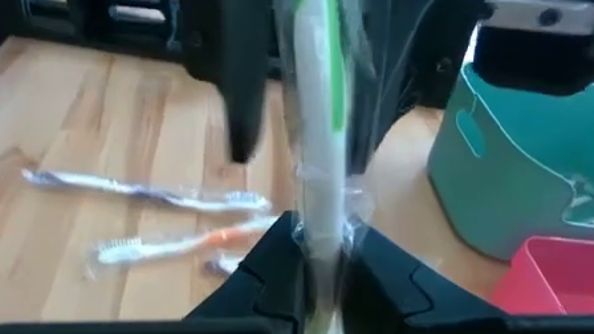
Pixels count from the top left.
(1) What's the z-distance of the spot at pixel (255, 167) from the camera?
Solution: It's 419 millimeters away.
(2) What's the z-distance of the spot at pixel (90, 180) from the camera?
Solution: It's 349 millimeters away.
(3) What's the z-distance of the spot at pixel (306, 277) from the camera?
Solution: It's 85 millimeters away.
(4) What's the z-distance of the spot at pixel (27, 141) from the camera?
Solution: It's 368 millimeters away.
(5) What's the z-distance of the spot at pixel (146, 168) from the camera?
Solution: It's 380 millimeters away.
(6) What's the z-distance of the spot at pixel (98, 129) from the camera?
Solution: It's 402 millimeters away.
